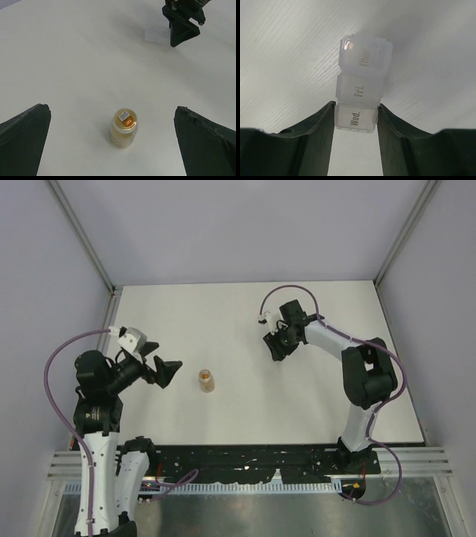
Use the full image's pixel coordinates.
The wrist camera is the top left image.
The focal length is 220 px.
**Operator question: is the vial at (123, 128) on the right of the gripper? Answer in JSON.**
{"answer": true}

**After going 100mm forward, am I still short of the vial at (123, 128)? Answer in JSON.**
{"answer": false}

